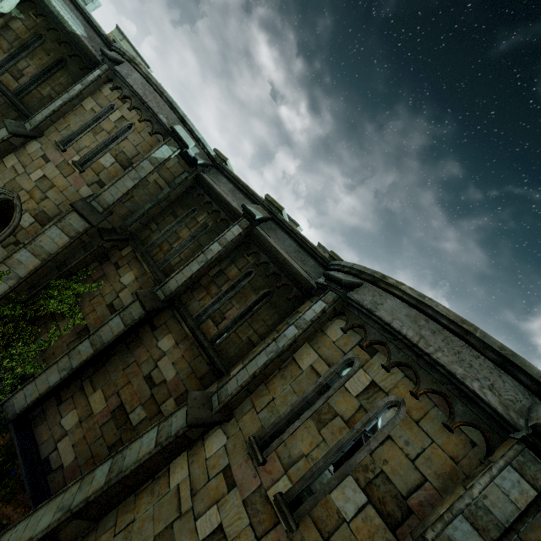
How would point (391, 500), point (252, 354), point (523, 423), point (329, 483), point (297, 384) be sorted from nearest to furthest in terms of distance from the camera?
point (523, 423), point (391, 500), point (329, 483), point (297, 384), point (252, 354)

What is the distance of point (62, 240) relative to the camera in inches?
372

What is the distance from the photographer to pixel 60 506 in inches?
223

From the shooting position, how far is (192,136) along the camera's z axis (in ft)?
33.7

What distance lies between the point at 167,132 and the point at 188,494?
1090 centimetres

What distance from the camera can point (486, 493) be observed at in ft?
11.5

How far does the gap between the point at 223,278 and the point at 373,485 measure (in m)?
6.68

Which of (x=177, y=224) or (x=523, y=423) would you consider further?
(x=177, y=224)

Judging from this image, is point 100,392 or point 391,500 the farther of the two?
point 100,392

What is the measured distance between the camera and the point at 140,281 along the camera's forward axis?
9.80 m

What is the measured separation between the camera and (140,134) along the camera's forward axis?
10.1 m

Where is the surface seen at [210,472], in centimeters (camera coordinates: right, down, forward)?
(-114, 387, 520)

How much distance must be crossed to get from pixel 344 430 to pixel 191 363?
205 inches

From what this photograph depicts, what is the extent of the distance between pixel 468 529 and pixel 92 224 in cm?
1183

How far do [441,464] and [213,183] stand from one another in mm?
10254

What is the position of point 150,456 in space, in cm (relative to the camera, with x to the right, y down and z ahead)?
(-246, 380, 552)

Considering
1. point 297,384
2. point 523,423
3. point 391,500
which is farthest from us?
point 297,384

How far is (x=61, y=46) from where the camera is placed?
1106 centimetres

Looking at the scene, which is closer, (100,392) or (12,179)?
(100,392)

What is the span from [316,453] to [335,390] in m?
1.05

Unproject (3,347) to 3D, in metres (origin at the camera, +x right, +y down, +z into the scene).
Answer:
(-9.22, 2.67, 9.35)

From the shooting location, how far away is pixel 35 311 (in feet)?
30.9

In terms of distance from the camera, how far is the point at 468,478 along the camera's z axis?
3754 mm
